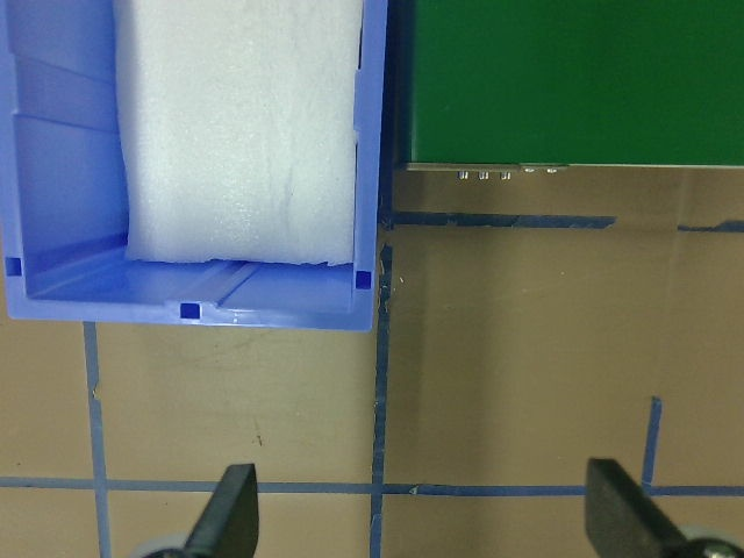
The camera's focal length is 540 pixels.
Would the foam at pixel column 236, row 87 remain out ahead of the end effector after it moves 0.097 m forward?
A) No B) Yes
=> B
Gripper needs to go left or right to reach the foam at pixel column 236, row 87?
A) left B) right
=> A
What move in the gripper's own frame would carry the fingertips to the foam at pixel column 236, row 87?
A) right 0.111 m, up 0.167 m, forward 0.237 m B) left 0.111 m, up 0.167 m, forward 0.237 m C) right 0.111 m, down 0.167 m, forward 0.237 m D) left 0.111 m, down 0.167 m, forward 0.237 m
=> B
